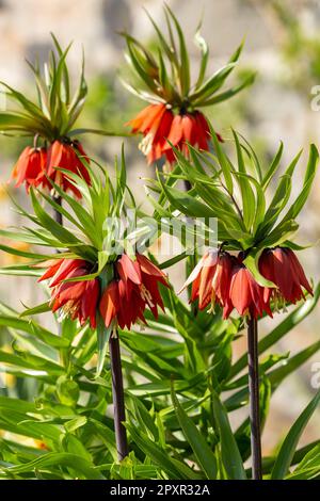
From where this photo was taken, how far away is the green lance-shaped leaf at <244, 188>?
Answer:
about 170.7 cm
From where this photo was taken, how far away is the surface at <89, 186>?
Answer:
about 178.8 cm
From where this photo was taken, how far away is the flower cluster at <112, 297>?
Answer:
about 169.2 cm
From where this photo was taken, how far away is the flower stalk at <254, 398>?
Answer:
about 176.0 cm
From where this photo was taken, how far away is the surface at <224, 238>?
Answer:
about 171.1 cm
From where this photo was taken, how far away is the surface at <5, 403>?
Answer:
about 202.4 cm
